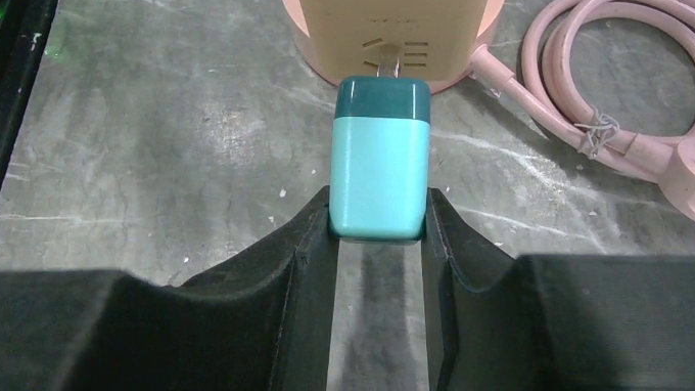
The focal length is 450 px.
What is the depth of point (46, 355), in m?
0.030
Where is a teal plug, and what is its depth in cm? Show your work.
Pixel: (379, 170)
Endpoints: (376, 240), (384, 78)
Size in pixels = √((384 - 376)² + (240 - 78)²) = 162 px
True size ≈ 4.4 cm
Depth = focal length × true size / size in pixels = 450 × 4.4 / 162 = 12.2 cm
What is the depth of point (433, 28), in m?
0.135
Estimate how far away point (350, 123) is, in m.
0.120
